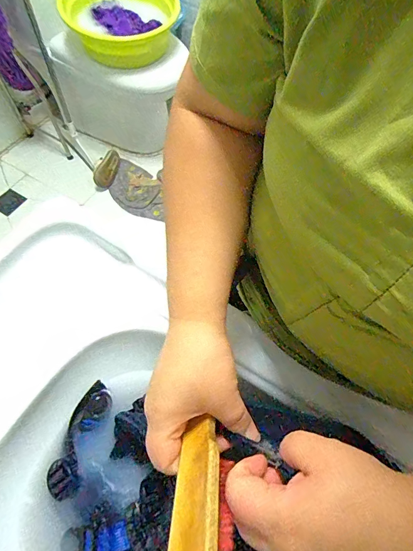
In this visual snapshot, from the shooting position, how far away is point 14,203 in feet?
4.811

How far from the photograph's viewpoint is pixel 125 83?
3.805 feet

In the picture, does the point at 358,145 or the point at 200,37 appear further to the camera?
the point at 200,37

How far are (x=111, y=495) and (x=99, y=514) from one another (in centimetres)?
2.0

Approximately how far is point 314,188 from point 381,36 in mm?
80

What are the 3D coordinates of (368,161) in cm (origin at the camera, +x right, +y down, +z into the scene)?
(8.1, -5.7, 16.7)

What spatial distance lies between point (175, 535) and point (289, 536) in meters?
0.077

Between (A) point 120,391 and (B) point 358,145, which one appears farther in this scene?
(A) point 120,391

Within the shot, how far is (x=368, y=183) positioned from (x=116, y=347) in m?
0.374

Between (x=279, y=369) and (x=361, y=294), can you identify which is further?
(x=279, y=369)

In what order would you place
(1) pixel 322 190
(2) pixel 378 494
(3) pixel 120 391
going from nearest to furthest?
(1) pixel 322 190 → (2) pixel 378 494 → (3) pixel 120 391

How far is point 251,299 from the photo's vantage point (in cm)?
38.3

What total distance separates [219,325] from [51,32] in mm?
1401

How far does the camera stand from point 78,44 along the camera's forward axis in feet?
4.004

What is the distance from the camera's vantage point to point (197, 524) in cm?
25.0

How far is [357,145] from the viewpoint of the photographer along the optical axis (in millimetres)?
168

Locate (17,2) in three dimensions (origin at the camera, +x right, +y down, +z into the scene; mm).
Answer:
(-584, -855, 1082)

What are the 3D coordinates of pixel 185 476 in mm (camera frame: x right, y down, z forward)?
(-14, 148, 280)

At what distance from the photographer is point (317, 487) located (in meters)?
0.236

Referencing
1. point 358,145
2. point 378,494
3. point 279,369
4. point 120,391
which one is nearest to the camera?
point 358,145

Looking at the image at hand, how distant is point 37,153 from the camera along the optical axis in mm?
1569

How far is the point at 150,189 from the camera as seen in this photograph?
58.05 inches

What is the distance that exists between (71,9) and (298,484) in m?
1.400
